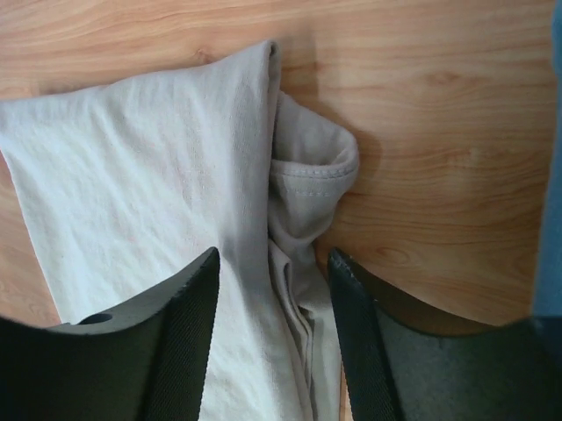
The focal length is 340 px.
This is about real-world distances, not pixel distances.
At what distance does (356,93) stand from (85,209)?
0.176 m

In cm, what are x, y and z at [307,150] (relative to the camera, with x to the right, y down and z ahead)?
(1.2, -2.2, 12.9)

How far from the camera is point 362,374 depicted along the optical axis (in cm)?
9.5

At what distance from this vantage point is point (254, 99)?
0.400ft

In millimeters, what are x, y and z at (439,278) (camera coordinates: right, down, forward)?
(62, 27, 129)

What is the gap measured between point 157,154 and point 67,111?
2.75 inches

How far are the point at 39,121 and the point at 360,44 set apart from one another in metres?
0.189

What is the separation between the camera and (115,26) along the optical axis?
18.4 cm

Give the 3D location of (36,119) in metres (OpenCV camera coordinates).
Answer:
(-0.145, -0.054, 0.202)

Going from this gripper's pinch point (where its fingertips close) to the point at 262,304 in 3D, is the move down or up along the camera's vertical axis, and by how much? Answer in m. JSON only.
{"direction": "down", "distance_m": 0.018}

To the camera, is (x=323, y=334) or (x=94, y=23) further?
(x=94, y=23)

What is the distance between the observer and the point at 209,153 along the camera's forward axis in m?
0.142

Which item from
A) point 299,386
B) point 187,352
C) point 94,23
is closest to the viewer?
point 187,352

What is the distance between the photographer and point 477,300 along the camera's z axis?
0.123 m

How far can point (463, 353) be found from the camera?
0.047 metres

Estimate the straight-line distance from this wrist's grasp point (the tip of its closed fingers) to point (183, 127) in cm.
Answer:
6.9

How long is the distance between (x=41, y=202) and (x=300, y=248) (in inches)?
7.69

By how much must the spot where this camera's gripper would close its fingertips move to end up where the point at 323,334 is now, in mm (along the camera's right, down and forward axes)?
(23, 38, 9)

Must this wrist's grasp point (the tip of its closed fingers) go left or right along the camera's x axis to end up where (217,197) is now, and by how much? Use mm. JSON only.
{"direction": "left", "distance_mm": 25}

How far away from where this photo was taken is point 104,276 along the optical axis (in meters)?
0.219

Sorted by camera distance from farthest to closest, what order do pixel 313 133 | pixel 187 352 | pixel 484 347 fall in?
pixel 313 133 > pixel 187 352 > pixel 484 347

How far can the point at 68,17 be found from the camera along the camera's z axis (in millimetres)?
203

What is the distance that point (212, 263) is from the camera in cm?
13.0

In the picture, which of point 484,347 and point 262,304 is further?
point 262,304

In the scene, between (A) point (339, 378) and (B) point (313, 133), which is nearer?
(B) point (313, 133)

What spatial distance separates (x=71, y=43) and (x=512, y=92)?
0.236 metres

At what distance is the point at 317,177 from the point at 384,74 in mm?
43
